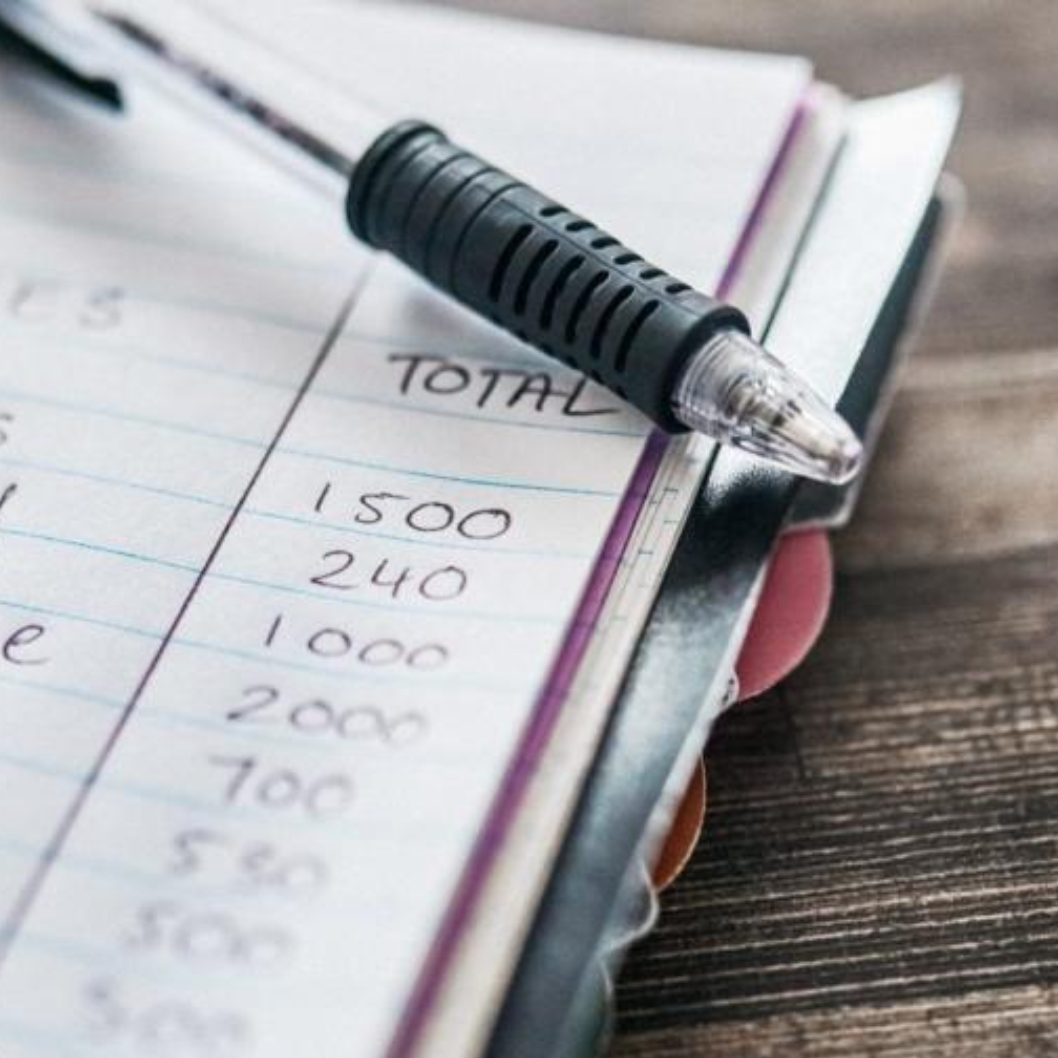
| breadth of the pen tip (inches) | 0.3 |
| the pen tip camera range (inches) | 10.1 |
